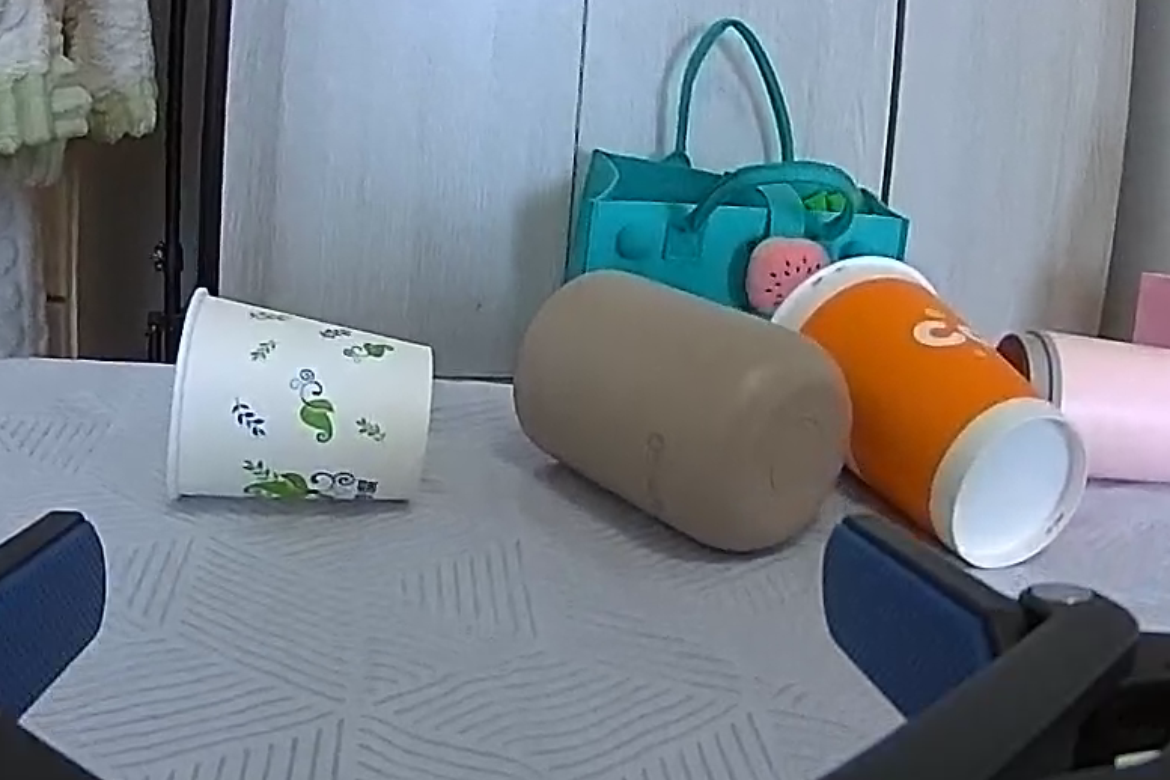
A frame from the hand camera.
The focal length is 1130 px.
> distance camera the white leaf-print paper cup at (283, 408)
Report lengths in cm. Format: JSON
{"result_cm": 33.9}
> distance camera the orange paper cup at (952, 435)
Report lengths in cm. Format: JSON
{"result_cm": 34.3}
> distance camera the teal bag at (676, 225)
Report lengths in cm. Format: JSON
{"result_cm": 91.8}
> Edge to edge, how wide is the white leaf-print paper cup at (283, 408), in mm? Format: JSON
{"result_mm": 79}
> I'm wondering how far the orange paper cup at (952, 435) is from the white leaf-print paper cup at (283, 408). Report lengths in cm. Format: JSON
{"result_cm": 21.7}
